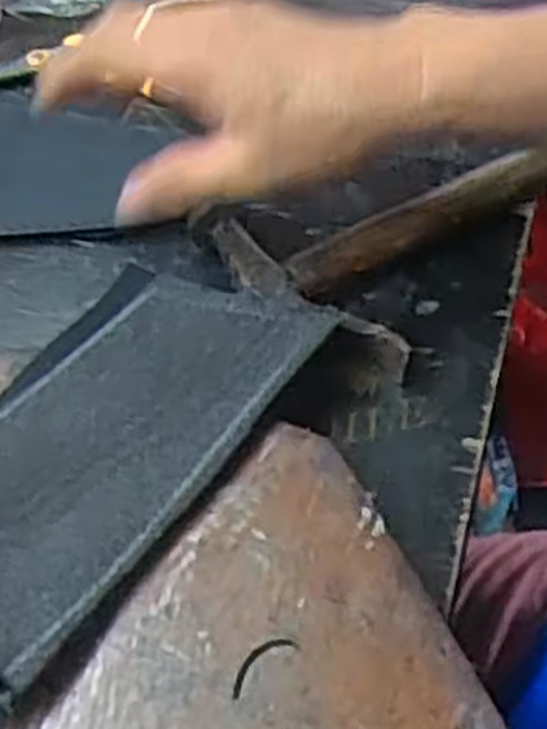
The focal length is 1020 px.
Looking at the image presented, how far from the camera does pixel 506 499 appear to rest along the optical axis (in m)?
0.840

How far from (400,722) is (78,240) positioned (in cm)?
25.7

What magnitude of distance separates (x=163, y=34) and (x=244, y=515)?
17.8 centimetres

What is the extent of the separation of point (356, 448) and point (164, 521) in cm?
8.5

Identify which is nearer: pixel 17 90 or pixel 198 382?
pixel 198 382

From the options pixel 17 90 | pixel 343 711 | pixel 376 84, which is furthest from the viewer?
pixel 17 90

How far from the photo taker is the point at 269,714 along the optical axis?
1.055 ft

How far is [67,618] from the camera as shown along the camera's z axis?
0.330 m

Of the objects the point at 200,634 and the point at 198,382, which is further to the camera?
the point at 198,382

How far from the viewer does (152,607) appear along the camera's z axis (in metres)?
0.344

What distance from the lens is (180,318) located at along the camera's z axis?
40.2 cm

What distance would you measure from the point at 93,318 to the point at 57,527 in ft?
0.304

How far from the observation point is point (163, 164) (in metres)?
0.385

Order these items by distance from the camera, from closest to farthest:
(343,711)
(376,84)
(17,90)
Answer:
(343,711), (376,84), (17,90)

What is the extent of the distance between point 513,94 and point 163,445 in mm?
179

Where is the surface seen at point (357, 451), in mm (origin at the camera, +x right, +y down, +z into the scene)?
(33, 33, 396)

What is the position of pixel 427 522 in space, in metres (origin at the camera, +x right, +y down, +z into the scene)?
(0.057, 0.058, 0.378)

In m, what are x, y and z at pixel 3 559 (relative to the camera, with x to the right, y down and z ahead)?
(-0.089, 0.064, 0.343)

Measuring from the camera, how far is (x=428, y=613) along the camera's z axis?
0.336 metres

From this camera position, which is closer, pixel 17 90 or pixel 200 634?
pixel 200 634

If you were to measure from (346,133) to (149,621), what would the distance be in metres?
0.181

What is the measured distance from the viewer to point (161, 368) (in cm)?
39.1

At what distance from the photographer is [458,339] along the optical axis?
423 mm
